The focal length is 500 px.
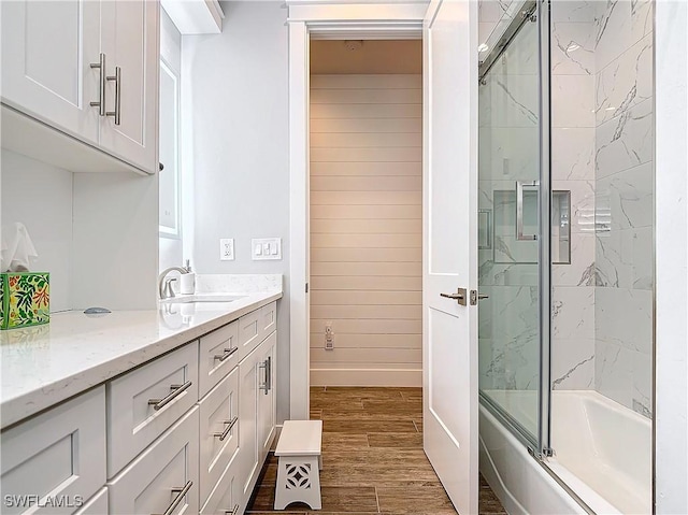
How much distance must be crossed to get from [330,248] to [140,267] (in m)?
2.56

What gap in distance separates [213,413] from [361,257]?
9.40 ft

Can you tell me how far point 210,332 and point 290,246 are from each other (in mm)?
1461

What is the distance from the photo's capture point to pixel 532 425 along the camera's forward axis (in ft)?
6.00

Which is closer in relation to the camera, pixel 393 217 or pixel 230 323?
pixel 230 323

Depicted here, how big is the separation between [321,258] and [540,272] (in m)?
2.51

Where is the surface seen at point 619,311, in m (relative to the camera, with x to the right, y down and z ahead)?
(1.27, 0.25, 2.29)

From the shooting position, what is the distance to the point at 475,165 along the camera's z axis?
73.2 inches

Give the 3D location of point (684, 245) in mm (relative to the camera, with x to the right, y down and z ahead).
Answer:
(699, -24, 1019)

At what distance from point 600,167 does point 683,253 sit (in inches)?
62.0

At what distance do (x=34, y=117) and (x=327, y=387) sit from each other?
3.38 meters

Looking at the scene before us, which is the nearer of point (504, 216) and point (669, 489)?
point (669, 489)

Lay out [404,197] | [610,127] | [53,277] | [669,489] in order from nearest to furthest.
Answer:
[669,489], [53,277], [610,127], [404,197]

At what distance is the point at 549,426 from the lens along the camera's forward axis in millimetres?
1764

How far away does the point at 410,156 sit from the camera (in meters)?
4.14

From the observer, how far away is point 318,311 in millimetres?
4172

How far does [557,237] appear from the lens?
8.30 feet

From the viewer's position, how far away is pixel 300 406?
2.77m

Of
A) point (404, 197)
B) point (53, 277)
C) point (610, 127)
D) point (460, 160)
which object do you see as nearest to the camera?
point (53, 277)

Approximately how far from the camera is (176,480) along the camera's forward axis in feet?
3.54

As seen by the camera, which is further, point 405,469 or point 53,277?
point 405,469

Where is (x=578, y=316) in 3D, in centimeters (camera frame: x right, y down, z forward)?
(118, 30, 249)

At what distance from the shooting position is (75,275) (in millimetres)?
1656
